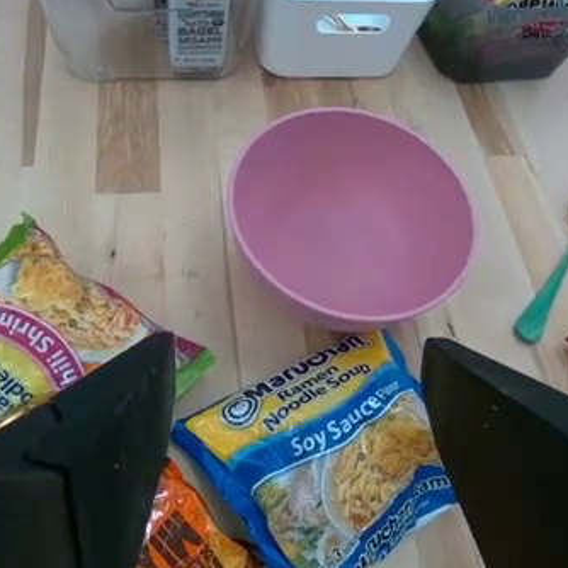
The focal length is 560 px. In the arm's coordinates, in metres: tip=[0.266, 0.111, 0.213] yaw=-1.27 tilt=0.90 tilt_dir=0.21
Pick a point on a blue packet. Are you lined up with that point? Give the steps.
Blue packet: at (327, 441)
Going straight down, the gripper lands at: (229, 502)
Offset right in the image ≈ 0.047 m
Offset up in the image ≈ 0.026 m
Image right, in the arm's axes = (cos(yaw), sin(yaw)) = (cos(-1.27), sin(-1.27)) = (0.296, -0.955)
Image up, in the arm's axes = (-sin(yaw), cos(yaw)) = (0.955, 0.296)
Move = offset right × image right + offset up × image up = 0.047 × (0.296, -0.955) + 0.026 × (0.955, 0.296) = (0.039, -0.037) m
Target = tip + move = (0.266, 0.111) + (0.039, -0.037) = (0.305, 0.074) m
Length of the move = √(0.039² + (-0.037)²) = 0.054 m
Lined up (within 0.02 m)? 0.054 ≥ 0.02, so no
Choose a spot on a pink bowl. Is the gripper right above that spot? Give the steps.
Pink bowl: at (349, 211)
Going straight down, the gripper lands at: (229, 502)
Offset right in the image ≈ 0.081 m
Offset up in the image ≈ 0.191 m
Image right, in the arm's axes = (cos(yaw), sin(yaw)) = (cos(-1.27), sin(-1.27)) = (0.296, -0.955)
Image up, in the arm's axes = (-sin(yaw), cos(yaw)) = (0.955, 0.296)
Move = offset right × image right + offset up × image up = 0.081 × (0.296, -0.955) + 0.191 × (0.955, 0.296) = (0.206, -0.021) m
Target = tip + move = (0.266, 0.111) + (0.206, -0.021) = (0.472, 0.090) m
Length of the move = √(0.206² + (-0.021)²) = 0.207 m
Lined up (within 0.02 m)? 0.207 ≥ 0.02, so no
